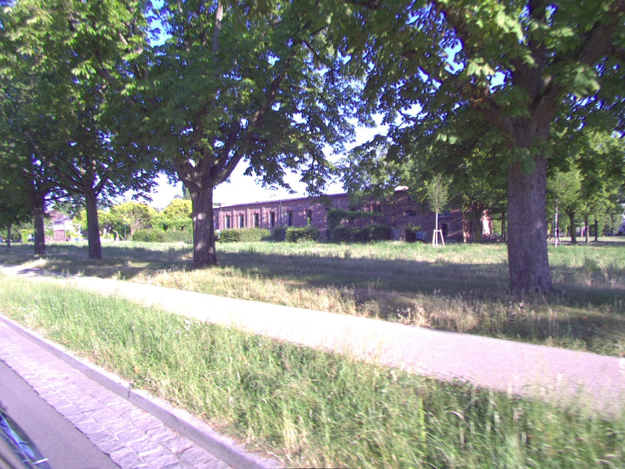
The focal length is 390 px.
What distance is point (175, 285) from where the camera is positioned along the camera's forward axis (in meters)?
10.1

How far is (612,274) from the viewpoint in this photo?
8794 millimetres

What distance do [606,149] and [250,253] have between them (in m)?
16.0

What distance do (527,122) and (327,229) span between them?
141 ft

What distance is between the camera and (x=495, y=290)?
6.51 meters

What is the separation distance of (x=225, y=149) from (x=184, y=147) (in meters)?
2.50

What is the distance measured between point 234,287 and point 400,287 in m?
3.81

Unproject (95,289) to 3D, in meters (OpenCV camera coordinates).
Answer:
(-4.25, 1.05, 7.69)

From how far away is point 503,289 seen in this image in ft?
21.7

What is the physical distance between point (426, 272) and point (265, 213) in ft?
195

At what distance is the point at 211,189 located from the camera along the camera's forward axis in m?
13.3

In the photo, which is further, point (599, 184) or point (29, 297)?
point (599, 184)

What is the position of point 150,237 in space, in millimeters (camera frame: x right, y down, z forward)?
(-26879, 483, 65096)

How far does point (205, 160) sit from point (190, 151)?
1.66m

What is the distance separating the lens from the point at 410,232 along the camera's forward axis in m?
42.3

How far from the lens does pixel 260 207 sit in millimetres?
69149

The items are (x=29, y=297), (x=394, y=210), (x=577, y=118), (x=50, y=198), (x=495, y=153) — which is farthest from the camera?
(x=394, y=210)

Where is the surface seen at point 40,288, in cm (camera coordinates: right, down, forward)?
(-648, 124, 938)

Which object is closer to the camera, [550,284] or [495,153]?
[550,284]

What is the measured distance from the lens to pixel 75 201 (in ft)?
90.9

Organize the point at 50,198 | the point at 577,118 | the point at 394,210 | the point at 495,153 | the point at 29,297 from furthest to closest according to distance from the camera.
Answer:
the point at 394,210 → the point at 50,198 → the point at 495,153 → the point at 29,297 → the point at 577,118

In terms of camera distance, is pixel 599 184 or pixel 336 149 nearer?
pixel 599 184

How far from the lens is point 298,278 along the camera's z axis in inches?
366
